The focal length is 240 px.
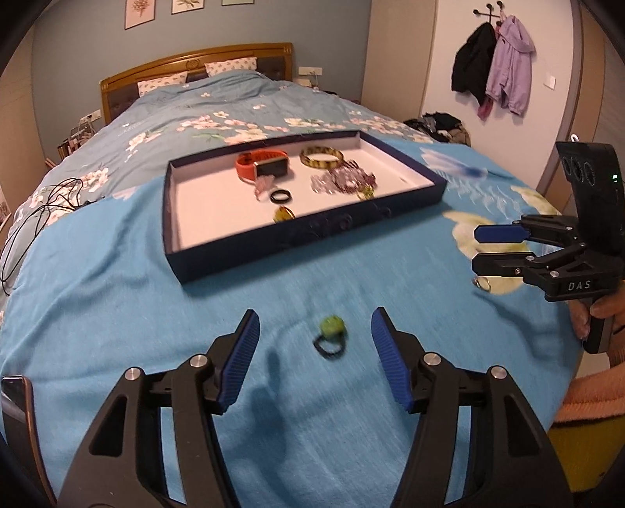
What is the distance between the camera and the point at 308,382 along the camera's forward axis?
12.0cm

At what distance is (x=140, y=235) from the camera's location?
191mm

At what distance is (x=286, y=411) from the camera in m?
0.106

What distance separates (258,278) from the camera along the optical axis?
17.1 centimetres

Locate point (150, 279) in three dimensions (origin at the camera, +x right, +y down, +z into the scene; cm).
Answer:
(-13.1, 2.2, 15.8)

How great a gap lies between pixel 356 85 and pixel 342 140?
99.52 inches

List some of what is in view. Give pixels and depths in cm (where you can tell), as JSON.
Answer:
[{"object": "purple bead bracelet", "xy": [351, 180]}, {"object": "amber ring", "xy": [284, 214]}, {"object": "orange watch", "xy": [261, 166], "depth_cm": 25.2}, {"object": "mottled bangle", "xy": [322, 156]}, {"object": "dark blue tray", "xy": [305, 238], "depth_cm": 19.3}, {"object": "black ring", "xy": [281, 195]}]

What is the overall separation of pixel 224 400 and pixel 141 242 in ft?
0.628

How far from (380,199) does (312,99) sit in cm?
121.0

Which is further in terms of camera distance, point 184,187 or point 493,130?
point 493,130

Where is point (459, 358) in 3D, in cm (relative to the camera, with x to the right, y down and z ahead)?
(9.8, 7.3, 13.0)

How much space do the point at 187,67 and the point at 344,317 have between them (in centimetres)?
227.2

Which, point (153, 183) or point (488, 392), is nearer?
point (488, 392)

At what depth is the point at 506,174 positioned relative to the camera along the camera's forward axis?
397mm

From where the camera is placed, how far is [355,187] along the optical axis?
0.867ft

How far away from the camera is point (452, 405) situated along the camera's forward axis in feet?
0.164

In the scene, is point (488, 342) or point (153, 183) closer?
point (488, 342)

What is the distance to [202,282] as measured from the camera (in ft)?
0.535
